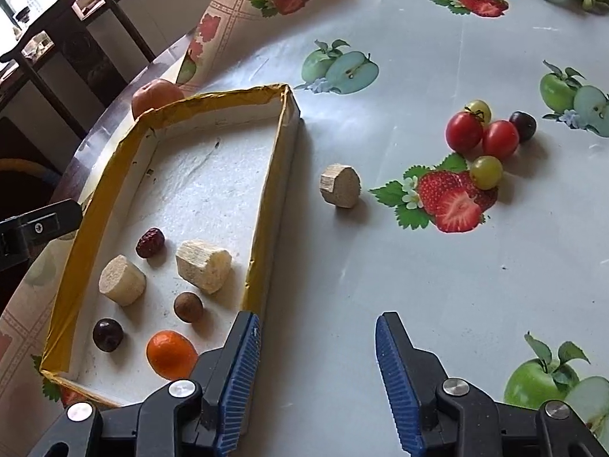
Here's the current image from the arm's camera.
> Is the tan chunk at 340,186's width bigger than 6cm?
No.
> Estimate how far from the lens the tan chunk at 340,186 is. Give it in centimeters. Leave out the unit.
25.2
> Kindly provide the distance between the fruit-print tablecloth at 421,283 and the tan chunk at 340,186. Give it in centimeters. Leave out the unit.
8.9
